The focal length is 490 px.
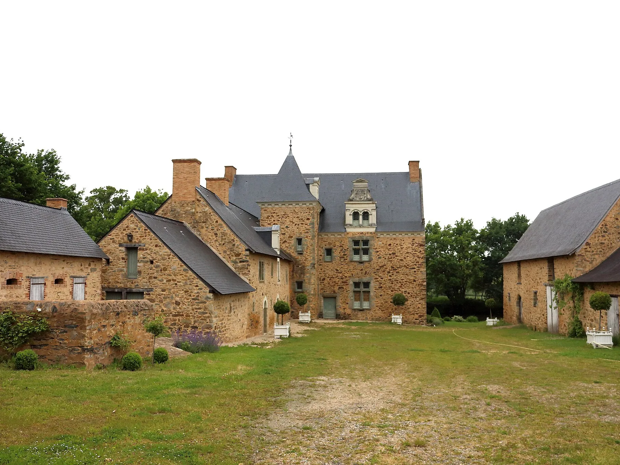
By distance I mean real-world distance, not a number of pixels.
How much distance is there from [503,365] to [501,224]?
115 ft

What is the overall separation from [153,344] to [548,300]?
19.2m

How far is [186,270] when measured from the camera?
58.0ft

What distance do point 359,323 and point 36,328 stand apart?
2158 cm

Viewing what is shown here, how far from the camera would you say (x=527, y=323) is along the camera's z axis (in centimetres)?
2762

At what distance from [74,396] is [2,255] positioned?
29.0 ft

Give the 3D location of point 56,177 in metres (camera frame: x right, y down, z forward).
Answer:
(-17.85, -3.83, 35.19)

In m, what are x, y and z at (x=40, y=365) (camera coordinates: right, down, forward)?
(-5.78, 2.85, 10.74)

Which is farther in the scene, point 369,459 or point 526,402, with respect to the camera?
point 526,402

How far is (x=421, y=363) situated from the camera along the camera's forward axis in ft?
47.4

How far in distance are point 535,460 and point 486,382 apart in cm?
545

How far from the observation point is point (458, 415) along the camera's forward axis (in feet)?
28.0

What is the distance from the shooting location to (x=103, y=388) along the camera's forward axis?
30.6 ft

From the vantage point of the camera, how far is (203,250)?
20.7 meters

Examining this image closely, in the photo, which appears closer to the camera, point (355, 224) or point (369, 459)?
point (369, 459)

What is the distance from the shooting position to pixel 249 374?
39.8ft

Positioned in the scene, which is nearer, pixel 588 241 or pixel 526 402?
pixel 526 402

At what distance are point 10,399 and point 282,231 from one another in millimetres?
23465

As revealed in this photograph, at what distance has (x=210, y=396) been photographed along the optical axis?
9.54m

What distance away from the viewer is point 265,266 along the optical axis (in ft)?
77.8

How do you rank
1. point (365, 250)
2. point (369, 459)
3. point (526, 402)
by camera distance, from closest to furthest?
point (369, 459)
point (526, 402)
point (365, 250)

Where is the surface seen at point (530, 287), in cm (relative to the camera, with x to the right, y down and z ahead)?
(1236, 305, 2718)

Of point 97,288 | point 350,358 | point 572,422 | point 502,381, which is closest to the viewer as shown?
point 572,422
